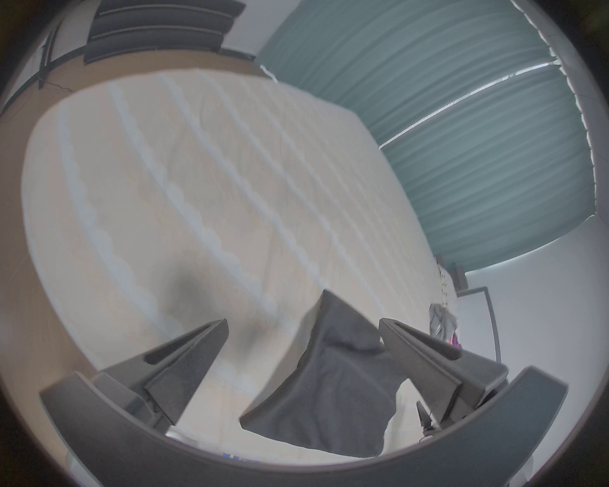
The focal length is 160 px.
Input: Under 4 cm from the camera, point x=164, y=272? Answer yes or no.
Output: No
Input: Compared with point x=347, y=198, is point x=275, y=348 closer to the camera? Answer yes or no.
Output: Yes
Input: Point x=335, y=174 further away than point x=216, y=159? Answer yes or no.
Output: Yes
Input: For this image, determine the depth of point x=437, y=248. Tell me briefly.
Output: Seen from the camera, point x=437, y=248 lies at a depth of 151.6 cm.
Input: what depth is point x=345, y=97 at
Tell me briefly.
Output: Relative to the camera, point x=345, y=97 sits at a depth of 113.6 cm.
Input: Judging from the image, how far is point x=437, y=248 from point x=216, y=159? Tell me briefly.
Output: Point x=216, y=159 lies at a distance from point x=437, y=248 of about 208.8 cm.
